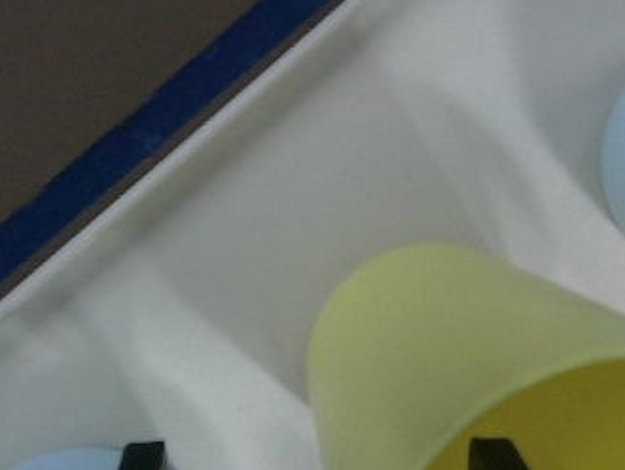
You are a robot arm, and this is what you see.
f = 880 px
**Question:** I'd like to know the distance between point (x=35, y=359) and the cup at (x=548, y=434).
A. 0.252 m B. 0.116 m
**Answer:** B

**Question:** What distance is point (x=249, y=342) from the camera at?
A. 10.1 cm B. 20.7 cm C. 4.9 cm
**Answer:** B

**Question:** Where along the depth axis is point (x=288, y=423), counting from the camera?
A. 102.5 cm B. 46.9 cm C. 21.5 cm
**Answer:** C

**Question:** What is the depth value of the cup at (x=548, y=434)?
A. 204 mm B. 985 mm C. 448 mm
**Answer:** A

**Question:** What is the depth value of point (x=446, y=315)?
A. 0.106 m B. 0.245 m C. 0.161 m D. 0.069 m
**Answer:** C

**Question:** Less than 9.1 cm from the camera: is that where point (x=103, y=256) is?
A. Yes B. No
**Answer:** B

